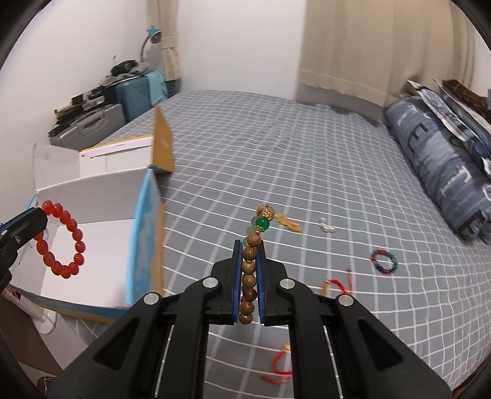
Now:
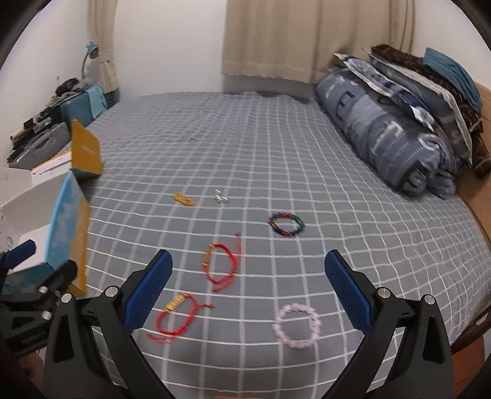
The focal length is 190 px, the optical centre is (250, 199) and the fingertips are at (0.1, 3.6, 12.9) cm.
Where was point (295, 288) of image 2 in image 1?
[391, 323]
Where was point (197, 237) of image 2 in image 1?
[311, 270]
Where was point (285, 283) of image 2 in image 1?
[384, 319]
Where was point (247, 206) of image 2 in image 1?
[352, 239]
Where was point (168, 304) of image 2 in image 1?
[287, 343]
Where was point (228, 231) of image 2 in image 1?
[339, 265]
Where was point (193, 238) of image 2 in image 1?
[307, 271]
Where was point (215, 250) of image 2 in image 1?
[330, 286]
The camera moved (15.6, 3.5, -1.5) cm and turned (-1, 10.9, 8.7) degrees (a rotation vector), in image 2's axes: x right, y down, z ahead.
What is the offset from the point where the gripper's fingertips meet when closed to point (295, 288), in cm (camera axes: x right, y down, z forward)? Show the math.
Same point in image 1: (391, 323)
Lens distortion: too large to triangulate
Depth ≈ 26.5 cm
Right of the camera ≈ 7.0 cm
Down from the camera ≈ 13.9 cm
Offset = (right, down, depth) - fingertips = (7.0, 13.9, 26.5) - (0.1, 3.6, 12.9) = (6.9, 10.3, 13.6) cm
Between the fingers? no
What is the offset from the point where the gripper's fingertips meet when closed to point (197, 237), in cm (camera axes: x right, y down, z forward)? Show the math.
Same point in image 1: (311, 270)
Lens distortion: too large to triangulate
Depth ≈ 32.4 cm
Right of the camera ≈ -9.4 cm
Down from the camera ≈ 6.7 cm
Offset = (right, down, depth) - fingertips = (-9.4, 6.7, 32.4) - (0.1, 3.6, 12.9) = (-9.5, 3.1, 19.5) cm
Between the fingers? no
